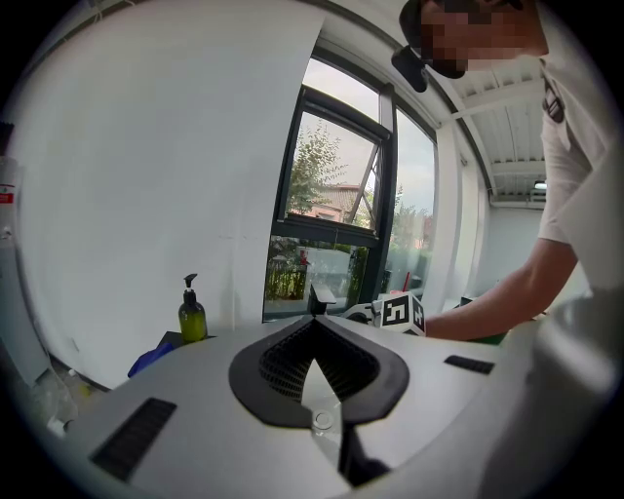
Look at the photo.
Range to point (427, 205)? The depth is 140.5 cm.
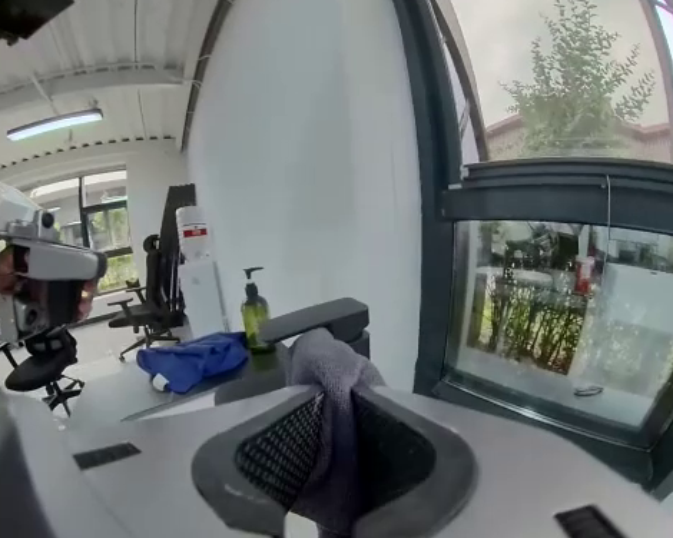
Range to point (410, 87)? The depth is 42.7 cm.
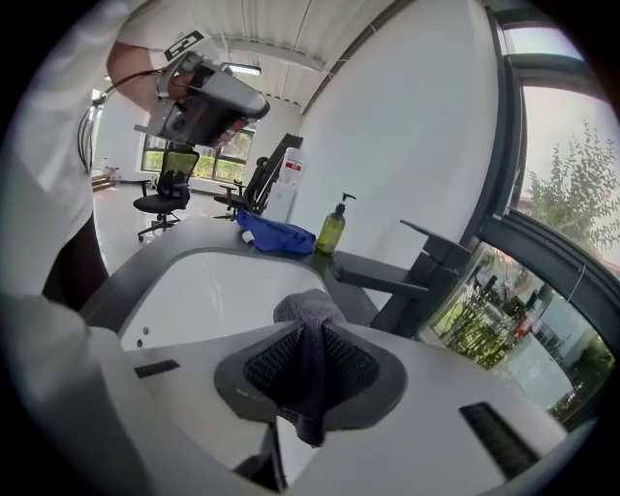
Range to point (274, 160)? The depth is 210.6 cm.
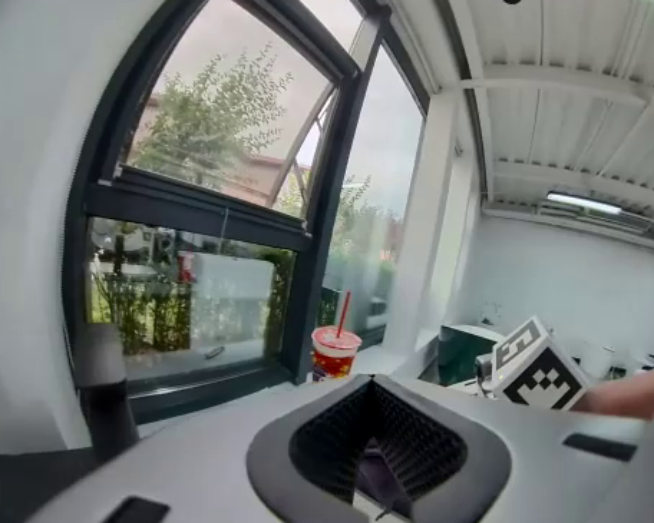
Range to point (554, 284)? The depth is 242.3 cm.
